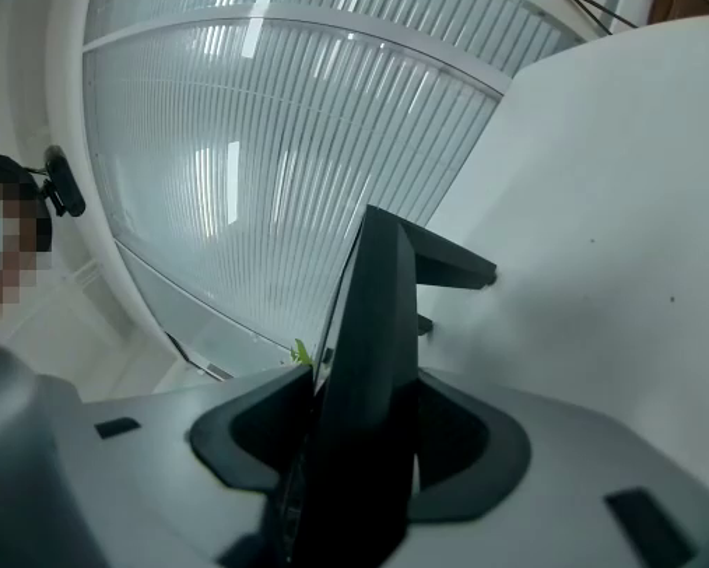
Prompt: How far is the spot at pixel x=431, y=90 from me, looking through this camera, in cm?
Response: 27.0

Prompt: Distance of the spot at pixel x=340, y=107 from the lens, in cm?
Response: 32.3

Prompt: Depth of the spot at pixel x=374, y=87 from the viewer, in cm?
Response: 28.8

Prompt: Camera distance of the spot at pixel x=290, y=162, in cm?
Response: 41.6

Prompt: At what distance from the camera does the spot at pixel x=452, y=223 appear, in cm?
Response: 28.7

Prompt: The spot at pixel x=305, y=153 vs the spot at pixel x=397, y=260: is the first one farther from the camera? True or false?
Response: True

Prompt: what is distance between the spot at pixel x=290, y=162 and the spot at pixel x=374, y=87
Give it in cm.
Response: 23.6

